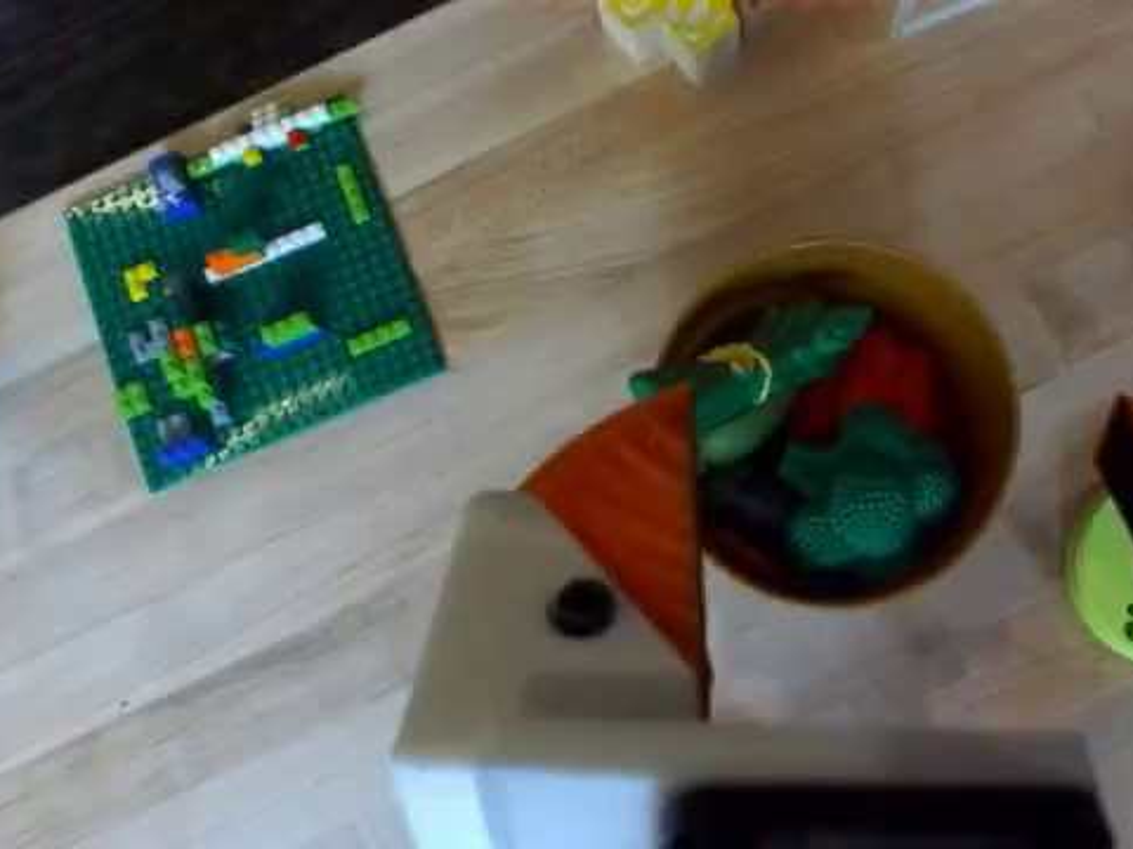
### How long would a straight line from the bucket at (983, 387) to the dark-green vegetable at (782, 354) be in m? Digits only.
0.084

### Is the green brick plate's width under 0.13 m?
No

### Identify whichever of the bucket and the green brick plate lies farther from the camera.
green brick plate

